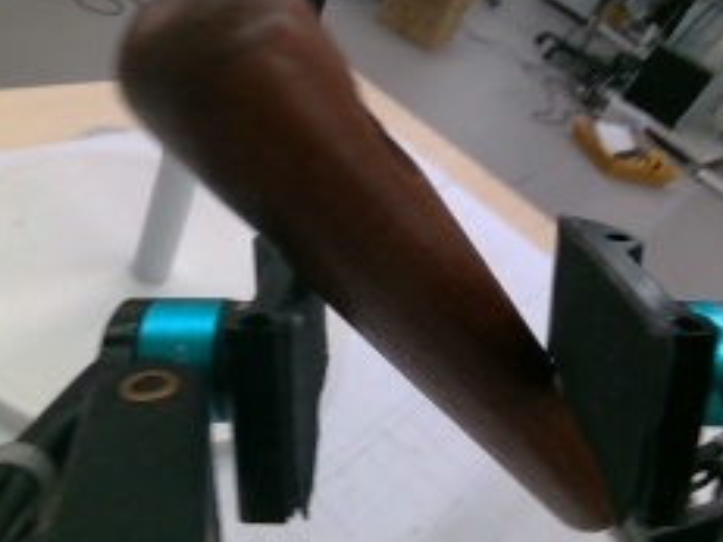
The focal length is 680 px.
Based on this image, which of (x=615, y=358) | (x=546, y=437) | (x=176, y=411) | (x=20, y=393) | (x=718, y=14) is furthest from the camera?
(x=718, y=14)

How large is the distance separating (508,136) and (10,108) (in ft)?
7.58

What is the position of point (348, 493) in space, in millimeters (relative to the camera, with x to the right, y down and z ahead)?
(-6, 101, 314)

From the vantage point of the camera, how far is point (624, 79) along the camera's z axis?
11.237ft

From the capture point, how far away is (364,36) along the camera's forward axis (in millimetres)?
2799

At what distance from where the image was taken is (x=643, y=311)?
79 millimetres

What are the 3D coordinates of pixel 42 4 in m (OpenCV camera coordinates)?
(-0.892, -0.745, 1.878)

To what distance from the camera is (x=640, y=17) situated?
368.1 cm

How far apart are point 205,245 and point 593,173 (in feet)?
8.27

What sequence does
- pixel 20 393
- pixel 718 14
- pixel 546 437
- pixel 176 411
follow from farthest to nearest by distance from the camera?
pixel 718 14 > pixel 20 393 > pixel 546 437 > pixel 176 411

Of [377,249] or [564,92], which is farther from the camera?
[564,92]

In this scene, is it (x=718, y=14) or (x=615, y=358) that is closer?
(x=615, y=358)

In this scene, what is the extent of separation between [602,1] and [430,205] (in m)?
4.28

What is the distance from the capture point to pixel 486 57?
3.23 metres

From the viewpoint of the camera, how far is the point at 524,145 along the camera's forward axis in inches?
102.10

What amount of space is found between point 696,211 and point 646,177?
0.29 m

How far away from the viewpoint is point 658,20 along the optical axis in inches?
141.93

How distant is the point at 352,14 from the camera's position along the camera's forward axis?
2.93 m

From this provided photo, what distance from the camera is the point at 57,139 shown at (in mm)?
436

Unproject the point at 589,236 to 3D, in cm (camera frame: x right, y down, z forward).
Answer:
(3.3, -0.5, 9.7)

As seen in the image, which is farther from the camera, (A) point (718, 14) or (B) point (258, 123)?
(A) point (718, 14)

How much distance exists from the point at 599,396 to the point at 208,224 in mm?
332
